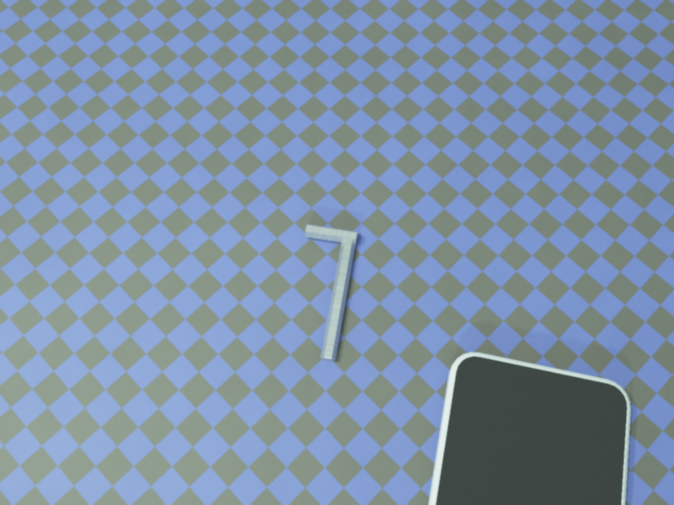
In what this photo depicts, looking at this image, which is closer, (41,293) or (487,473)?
(487,473)

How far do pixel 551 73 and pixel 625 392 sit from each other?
166mm

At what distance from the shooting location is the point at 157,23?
1.218ft

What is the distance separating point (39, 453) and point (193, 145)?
0.16 m

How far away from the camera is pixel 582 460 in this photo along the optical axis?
0.28 m

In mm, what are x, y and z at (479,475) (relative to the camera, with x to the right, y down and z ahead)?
(57, 90, 278)

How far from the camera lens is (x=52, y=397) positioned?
298mm

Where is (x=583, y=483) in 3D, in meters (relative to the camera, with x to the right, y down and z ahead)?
(0.099, 0.092, 0.277)

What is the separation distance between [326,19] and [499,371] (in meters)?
0.21

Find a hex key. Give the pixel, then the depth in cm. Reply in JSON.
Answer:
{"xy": [339, 283], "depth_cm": 31.1}

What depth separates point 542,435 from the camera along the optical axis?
284mm

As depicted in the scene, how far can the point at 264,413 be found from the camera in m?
0.30

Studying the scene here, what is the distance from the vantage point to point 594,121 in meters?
0.35

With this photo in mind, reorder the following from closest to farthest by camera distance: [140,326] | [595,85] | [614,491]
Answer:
[614,491] → [140,326] → [595,85]

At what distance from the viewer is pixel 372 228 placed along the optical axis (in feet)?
1.07

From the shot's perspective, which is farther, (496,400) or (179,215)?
(179,215)

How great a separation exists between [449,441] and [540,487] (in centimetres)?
4.0

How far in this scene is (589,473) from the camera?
0.914ft
